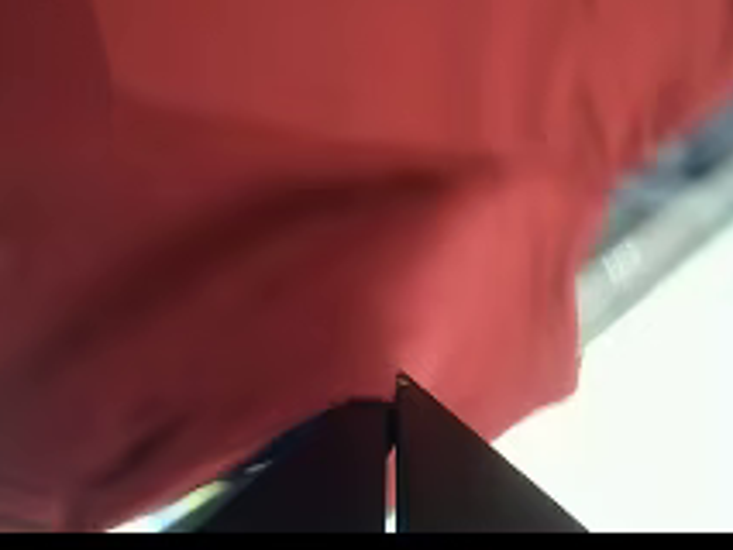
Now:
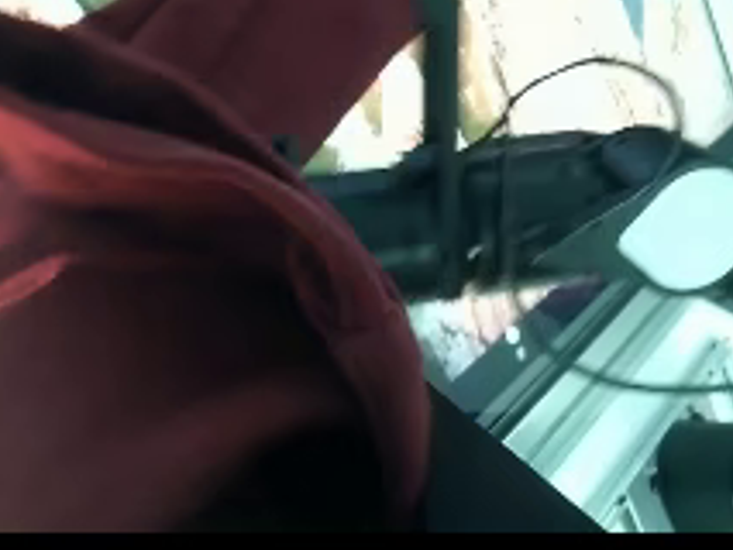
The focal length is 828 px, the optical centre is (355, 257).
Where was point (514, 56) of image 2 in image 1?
out of view
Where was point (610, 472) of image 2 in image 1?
out of view
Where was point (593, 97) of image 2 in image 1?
out of view
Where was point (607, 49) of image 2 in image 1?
out of view
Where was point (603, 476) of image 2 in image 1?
out of view
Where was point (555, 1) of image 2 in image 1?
out of view
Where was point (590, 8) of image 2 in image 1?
out of view
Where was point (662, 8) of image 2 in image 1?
out of view
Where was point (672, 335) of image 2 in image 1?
out of view
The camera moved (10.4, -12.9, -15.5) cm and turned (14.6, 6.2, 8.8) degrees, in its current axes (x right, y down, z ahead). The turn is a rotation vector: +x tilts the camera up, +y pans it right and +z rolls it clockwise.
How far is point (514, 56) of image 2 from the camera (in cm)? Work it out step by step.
In image 1: out of view, so can't triangulate
Depth: about 69.2 cm
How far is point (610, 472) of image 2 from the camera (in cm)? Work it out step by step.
In image 1: out of view, so can't triangulate
Depth: about 69.6 cm
